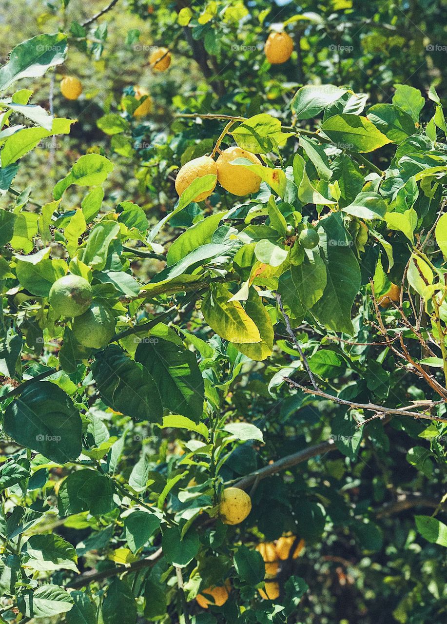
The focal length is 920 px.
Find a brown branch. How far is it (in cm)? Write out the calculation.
Position in the image: (285, 463)
Endpoints: (233, 486), (334, 443)
Span in the image = √((334 − 233)² + (486 − 443)²) = 110 px
Real span ≈ 19.3 cm
Depth = focal length × real span / span in the image = 920 × 19.3 / 110 = 161.4 cm
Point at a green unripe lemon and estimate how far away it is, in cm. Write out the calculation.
Position in the image: (95, 327)
Endpoints: (82, 344), (108, 307)
Span in the image = √((108 − 82)² + (344 − 307)²) = 45 px
Real span ≈ 5.1 cm
Depth = focal length × real span / span in the image = 920 × 5.1 / 45 = 104.3 cm
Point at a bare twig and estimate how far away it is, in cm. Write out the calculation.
Position in the image: (295, 341)
Endpoints: (277, 292), (316, 389)
Span in the image = √((316 − 277)² + (389 − 292)²) = 105 px
Real span ≈ 13.6 cm
Depth = focal length × real span / span in the image = 920 × 13.6 / 105 = 119.2 cm
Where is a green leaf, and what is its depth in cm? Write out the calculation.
Position in the image: (338, 276)
Endpoints: (336, 214), (339, 330)
Span in the image = √((339 − 336)² + (330 − 214)²) = 116 px
Real span ≈ 13.8 cm
Depth = focal length × real span / span in the image = 920 × 13.8 / 116 = 109.4 cm
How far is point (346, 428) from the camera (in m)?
1.511
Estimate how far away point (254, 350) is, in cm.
113.8
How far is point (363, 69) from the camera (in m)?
2.273
